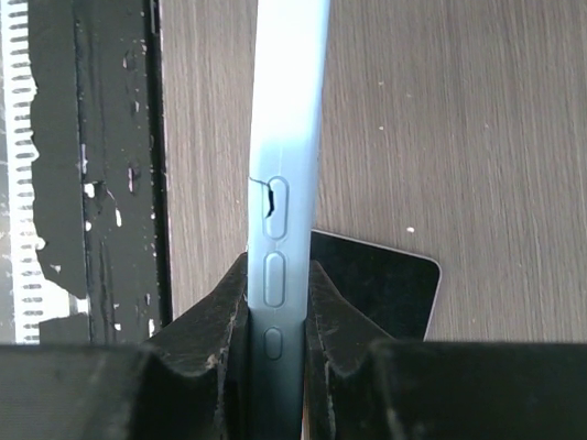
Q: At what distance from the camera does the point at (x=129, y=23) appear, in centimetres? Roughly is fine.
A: Estimated at 39 centimetres.
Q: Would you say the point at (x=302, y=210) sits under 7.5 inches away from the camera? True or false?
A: True
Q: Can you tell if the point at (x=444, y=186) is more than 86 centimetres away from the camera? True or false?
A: False
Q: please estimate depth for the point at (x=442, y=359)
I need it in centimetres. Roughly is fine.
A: About 3 centimetres.
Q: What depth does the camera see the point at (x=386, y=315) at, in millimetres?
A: Depth: 360 millimetres.
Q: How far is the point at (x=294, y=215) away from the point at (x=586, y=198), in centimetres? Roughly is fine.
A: About 34 centimetres apart.
